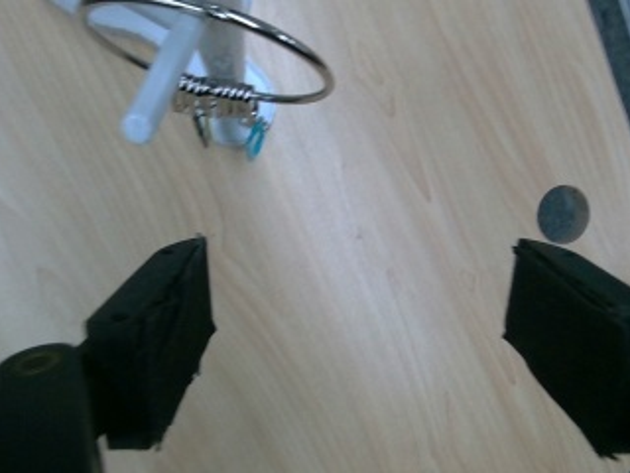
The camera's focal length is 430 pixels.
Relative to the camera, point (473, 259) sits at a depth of 35.4 centimetres.
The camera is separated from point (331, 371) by 34.2 centimetres.
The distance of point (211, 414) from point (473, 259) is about 24.4 centimetres.
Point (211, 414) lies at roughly 33.1 centimetres from the camera.
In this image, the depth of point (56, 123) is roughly 29.9 centimetres.
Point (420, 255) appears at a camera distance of 34.6 centimetres.
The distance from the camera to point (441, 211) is 34.6 centimetres.
